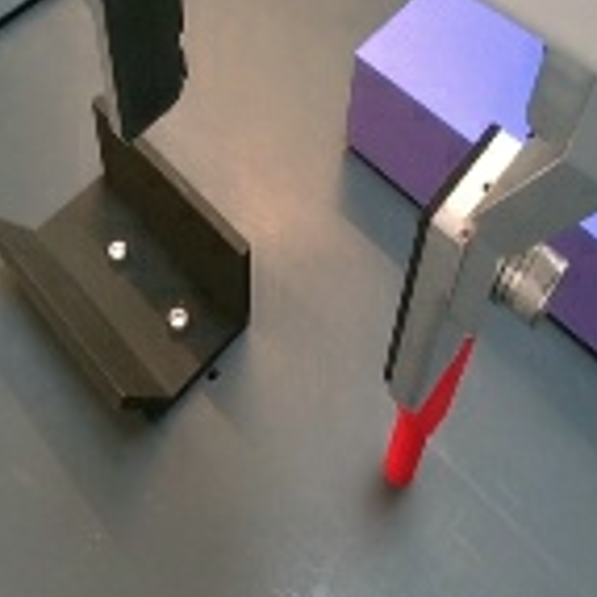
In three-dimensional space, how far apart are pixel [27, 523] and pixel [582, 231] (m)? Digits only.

0.288

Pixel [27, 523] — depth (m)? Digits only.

0.292

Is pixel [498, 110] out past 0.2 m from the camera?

yep

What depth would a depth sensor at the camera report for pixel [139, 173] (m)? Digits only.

0.355

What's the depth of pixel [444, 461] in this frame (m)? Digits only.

0.328

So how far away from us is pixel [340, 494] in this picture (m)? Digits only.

0.314

